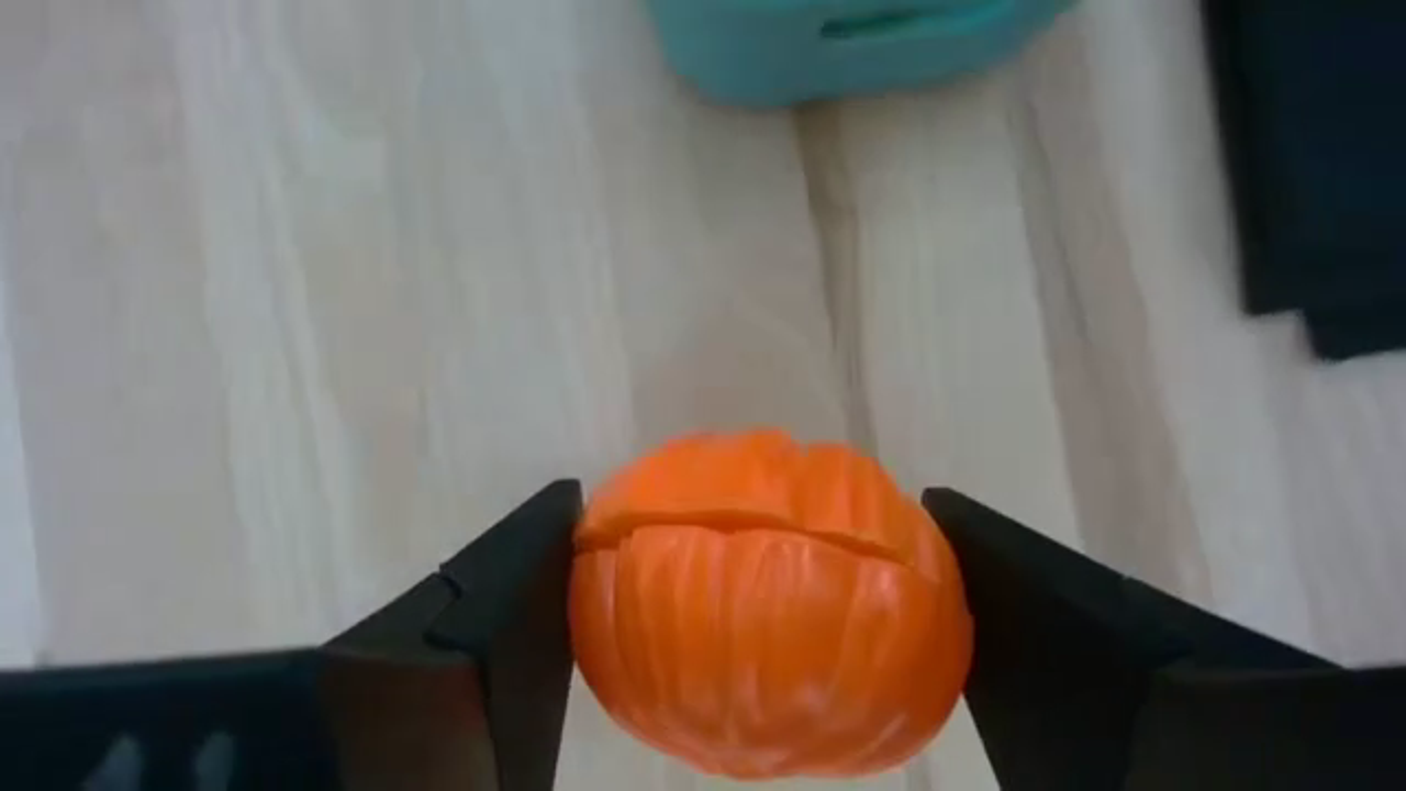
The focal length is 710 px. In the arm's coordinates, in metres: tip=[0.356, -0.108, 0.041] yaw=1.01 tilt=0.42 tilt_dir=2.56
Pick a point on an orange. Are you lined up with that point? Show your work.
Orange: at (767, 603)
Going straight down, the gripper lands at: (774, 526)
Gap right in the picture: about -0.003 m
Gap up in the picture: about -0.006 m
Picture right, in the arm's axes = (cos(yaw), sin(yaw)) = (cos(1.01), sin(1.01)) = (0.532, 0.847)
Picture up, in the arm's axes = (-sin(yaw), cos(yaw)) = (-0.847, 0.532)
Move = gap right * picture right + gap up * picture up = -0.003 * (0.532, 0.847) + (-0.006) * (-0.847, 0.532) = (0.003, -0.006) m
Goal = tip + move = (0.356, -0.108) + (0.003, -0.006) = (0.359, -0.114) m
Distance to move = sqrt(0.003^2 + (-0.006)^2) = 0.007 m
Lined up (within 0.02 m)? 0.007 < 0.02, so yes
